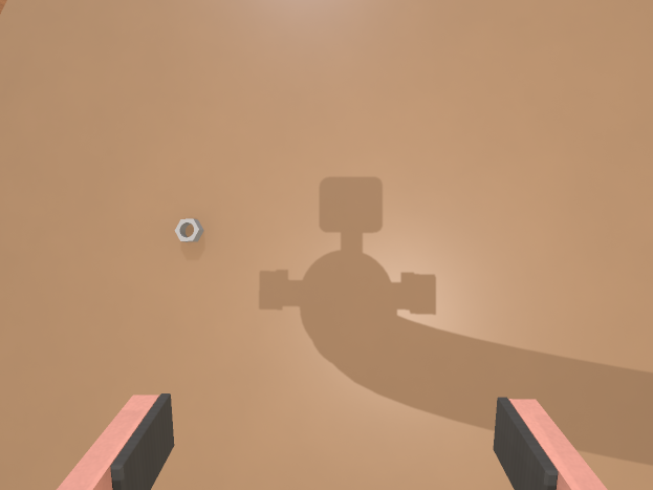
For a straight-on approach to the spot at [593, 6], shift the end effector 22 cm right and 18 cm up.
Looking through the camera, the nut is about 35 cm away.
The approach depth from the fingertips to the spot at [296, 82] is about 29 cm.
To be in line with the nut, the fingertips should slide 13 cm left.
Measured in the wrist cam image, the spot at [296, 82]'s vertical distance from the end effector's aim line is 12 cm up.
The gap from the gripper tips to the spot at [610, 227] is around 31 cm.
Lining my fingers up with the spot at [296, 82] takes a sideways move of 3 cm left.
